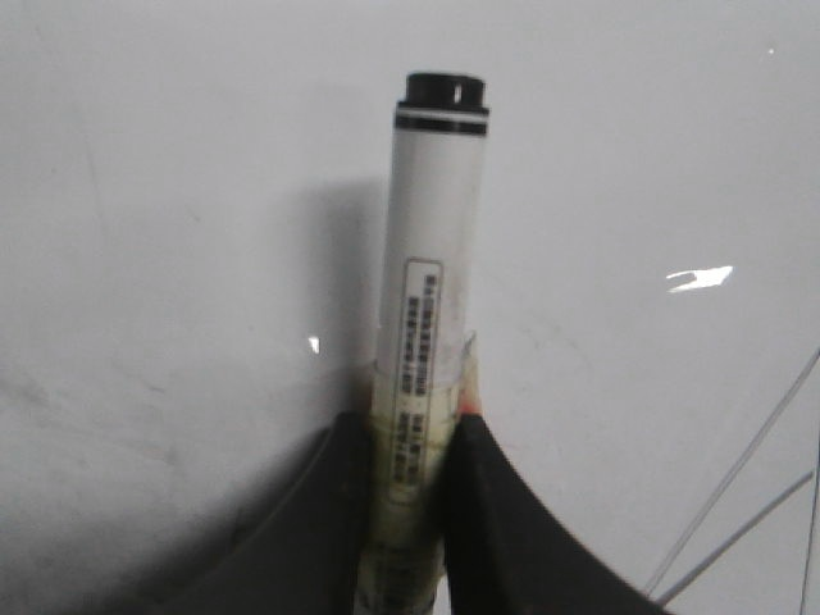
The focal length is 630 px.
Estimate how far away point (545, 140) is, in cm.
14.2
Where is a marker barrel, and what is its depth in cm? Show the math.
Location: (431, 320)
Endpoints: (376, 341), (464, 349)
Span in the image = sqrt((464 - 376)^2 + (349 - 341)^2) = 88 px
Real span ≈ 1.5 cm
Depth = focal length * real span / span in the image = 630 * 1.5 / 88 = 10.7 cm
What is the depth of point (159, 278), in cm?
11.7
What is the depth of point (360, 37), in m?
0.126
